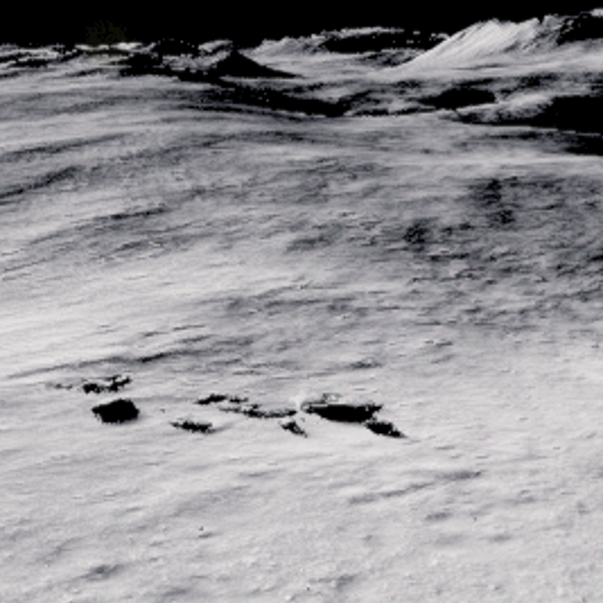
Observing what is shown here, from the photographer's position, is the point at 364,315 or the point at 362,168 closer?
the point at 364,315

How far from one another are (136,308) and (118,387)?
1145 centimetres

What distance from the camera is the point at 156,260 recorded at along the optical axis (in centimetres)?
4471

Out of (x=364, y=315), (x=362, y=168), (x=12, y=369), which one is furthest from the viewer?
(x=362, y=168)

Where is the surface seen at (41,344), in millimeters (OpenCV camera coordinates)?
(-9907, 1488, 27277)

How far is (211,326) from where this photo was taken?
95.9 feet

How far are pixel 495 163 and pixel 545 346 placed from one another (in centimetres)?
5259

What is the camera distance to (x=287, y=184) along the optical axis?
214ft

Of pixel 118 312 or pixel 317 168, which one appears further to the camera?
pixel 317 168

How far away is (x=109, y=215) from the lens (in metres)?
58.1

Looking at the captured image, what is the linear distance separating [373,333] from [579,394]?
8331mm

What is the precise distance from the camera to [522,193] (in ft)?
199

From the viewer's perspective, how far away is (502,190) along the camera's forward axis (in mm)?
61524

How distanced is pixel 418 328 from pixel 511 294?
10353 mm

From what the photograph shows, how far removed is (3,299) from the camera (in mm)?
38383

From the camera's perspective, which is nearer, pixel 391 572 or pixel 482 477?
pixel 391 572

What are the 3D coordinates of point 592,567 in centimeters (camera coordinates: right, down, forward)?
(399, 356, 1145)

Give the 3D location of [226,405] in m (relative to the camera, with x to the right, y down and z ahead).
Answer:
(-2.03, 2.55, 19.59)

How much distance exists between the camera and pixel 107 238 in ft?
170

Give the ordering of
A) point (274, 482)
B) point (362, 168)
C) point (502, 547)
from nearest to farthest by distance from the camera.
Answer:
point (502, 547) → point (274, 482) → point (362, 168)

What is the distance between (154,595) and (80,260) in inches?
1540

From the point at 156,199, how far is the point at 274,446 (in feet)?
160

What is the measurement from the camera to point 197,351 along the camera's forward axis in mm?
26242
